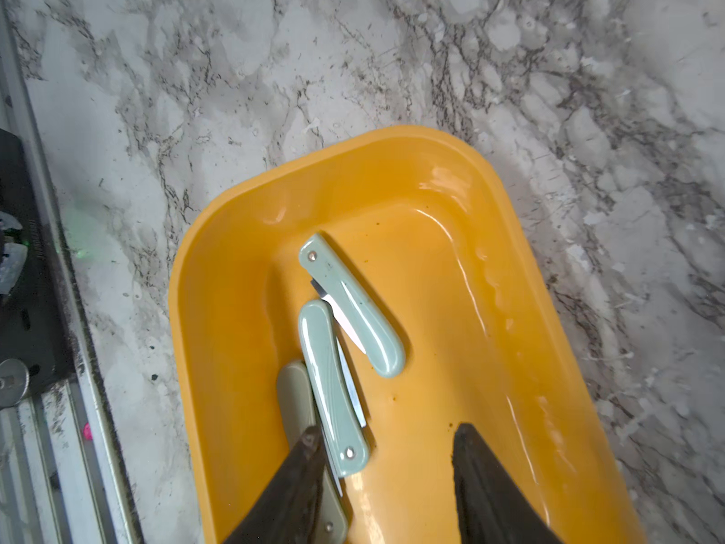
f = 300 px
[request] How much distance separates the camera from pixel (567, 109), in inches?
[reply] 7.6 inches
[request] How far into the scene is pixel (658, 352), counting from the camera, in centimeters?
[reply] 16.4 centimeters
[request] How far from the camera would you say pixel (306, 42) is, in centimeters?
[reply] 23.7 centimeters
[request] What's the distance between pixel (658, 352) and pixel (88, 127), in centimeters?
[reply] 43.5 centimeters
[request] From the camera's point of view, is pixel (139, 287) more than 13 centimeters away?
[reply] yes
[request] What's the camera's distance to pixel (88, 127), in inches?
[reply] 10.4 inches
